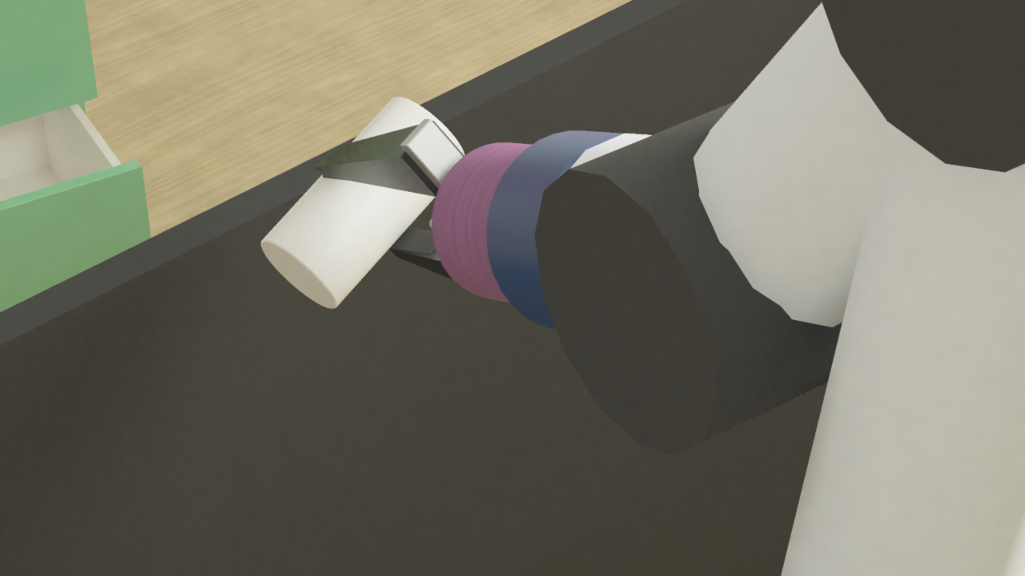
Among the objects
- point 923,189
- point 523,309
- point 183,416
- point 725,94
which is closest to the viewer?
point 923,189

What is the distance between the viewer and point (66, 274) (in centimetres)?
208.6

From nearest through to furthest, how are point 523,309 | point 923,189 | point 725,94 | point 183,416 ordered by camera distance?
1. point 923,189
2. point 523,309
3. point 183,416
4. point 725,94

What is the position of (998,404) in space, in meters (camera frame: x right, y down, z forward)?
(0.130, 0.031, 0.643)

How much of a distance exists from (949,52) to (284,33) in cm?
231.4

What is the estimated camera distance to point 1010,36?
0.536 metres

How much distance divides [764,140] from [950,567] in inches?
5.38

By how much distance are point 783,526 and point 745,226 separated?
99.3cm

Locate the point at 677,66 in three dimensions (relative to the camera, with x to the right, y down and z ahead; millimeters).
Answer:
(91, -122, 1316)

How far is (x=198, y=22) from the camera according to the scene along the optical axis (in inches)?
112.09

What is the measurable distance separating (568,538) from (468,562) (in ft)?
0.282

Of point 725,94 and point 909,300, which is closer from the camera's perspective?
point 909,300

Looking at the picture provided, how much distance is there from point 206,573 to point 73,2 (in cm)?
92.1

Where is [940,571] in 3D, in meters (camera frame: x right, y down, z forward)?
(0.124, 0.082, 0.694)

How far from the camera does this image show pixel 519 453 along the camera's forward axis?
1.392 meters

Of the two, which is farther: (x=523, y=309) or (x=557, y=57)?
(x=557, y=57)

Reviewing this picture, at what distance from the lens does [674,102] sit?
1.330 meters

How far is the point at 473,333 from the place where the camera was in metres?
1.307

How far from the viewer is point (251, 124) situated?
8.802 ft

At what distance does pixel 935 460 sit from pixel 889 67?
0.133 metres

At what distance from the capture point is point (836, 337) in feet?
2.373

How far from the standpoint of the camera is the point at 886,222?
2.069 ft

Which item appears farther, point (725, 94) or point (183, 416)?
point (725, 94)
